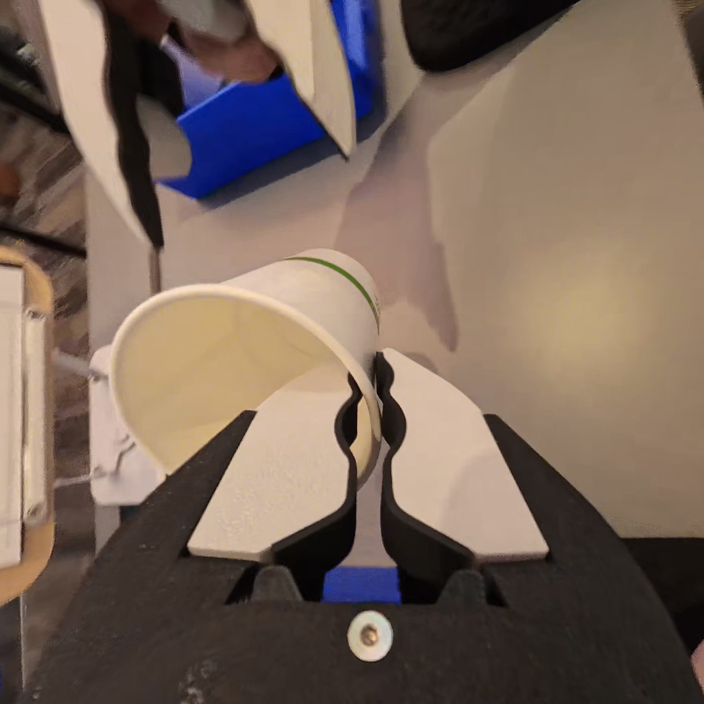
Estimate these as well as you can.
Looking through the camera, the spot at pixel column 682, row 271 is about 24 centimeters away.
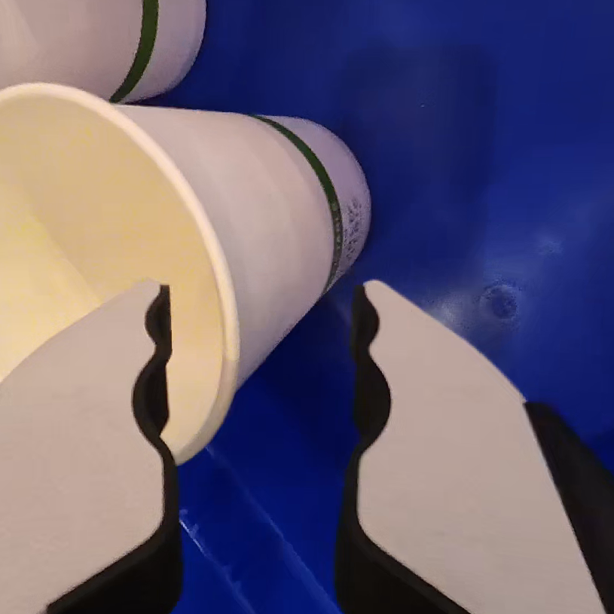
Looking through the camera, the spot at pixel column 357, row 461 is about 8 centimeters away.
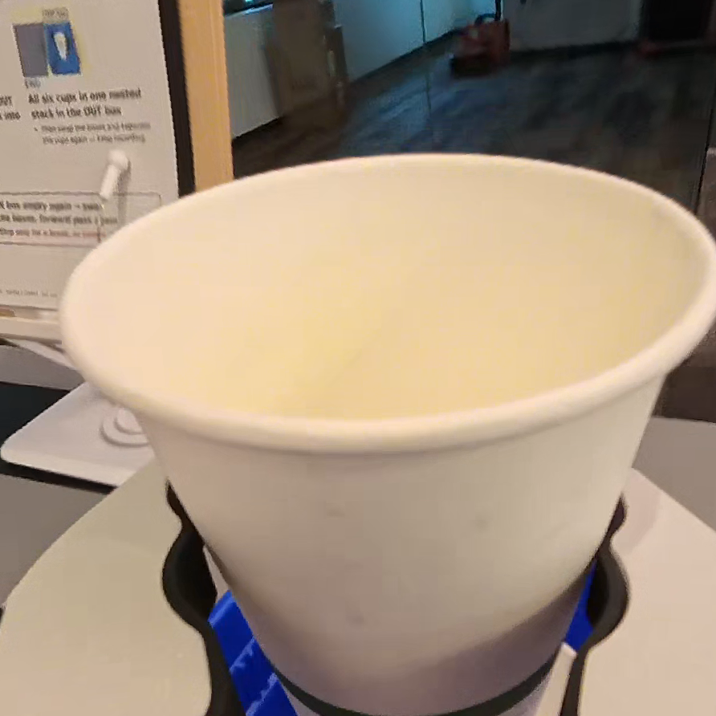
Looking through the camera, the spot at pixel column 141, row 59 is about 37 centimeters away.
